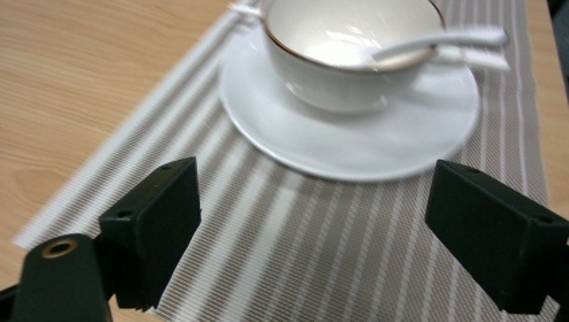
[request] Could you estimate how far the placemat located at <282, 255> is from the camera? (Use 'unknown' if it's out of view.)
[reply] 6.8 inches
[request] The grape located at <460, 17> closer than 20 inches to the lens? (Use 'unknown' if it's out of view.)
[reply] unknown
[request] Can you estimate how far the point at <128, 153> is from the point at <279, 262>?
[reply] 5.4 inches
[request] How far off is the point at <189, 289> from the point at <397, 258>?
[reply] 4.7 inches
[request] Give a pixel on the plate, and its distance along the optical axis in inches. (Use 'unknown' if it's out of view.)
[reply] <349, 134>, 8.6 inches
